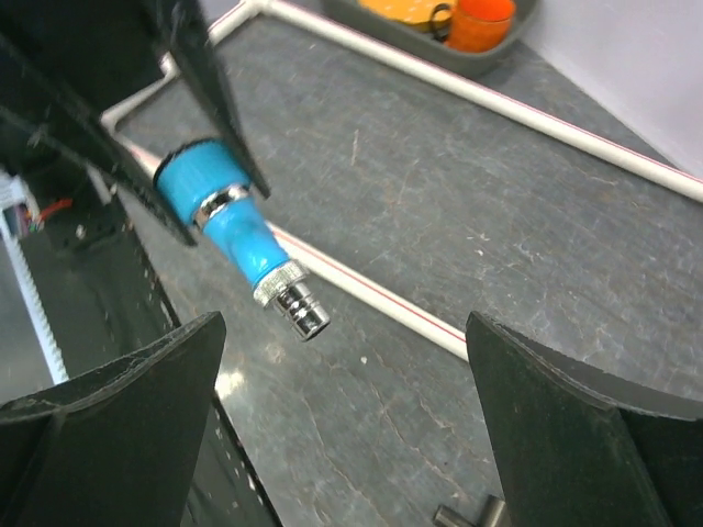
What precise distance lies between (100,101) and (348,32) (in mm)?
593

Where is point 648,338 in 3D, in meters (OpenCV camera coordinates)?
(0.348, 0.086, 0.494)

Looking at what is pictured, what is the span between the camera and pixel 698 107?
0.60m

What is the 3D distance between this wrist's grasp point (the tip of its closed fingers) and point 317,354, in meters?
0.33

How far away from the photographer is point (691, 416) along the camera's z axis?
0.07 meters

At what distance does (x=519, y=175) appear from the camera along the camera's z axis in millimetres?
600

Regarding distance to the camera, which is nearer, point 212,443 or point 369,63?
point 212,443

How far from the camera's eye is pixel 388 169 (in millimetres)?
594

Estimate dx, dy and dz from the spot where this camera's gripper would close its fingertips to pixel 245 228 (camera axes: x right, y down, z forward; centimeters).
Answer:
(-4.2, -3.6, 3.2)

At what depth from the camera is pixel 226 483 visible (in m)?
0.40

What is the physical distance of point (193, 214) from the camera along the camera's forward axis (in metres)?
0.19

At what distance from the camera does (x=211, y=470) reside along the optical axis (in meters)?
0.41

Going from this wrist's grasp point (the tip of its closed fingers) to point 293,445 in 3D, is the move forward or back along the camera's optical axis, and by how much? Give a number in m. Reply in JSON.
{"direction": "forward", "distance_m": 0.275}

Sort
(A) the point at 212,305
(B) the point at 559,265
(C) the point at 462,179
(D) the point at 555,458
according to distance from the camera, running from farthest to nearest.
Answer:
(C) the point at 462,179
(B) the point at 559,265
(A) the point at 212,305
(D) the point at 555,458

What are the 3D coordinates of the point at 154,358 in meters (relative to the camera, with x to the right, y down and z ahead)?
(-0.048, 0.023, 0.105)

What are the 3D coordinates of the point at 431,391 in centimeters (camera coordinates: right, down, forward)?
(8.7, 13.5, 45.5)

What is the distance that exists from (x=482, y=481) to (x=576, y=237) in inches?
12.92

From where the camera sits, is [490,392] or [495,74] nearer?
[490,392]

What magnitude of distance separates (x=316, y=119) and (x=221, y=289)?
0.973 ft

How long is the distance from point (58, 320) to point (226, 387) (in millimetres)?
205

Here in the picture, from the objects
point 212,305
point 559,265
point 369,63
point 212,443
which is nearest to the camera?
point 212,443

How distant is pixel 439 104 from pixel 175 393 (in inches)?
25.30

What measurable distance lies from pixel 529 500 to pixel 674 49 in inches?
28.80

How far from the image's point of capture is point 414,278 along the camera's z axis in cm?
51.7

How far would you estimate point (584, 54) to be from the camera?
0.69 m

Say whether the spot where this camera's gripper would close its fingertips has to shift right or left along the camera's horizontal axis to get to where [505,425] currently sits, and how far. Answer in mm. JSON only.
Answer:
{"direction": "right", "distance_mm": 44}

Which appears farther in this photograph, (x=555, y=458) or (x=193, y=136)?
(x=193, y=136)
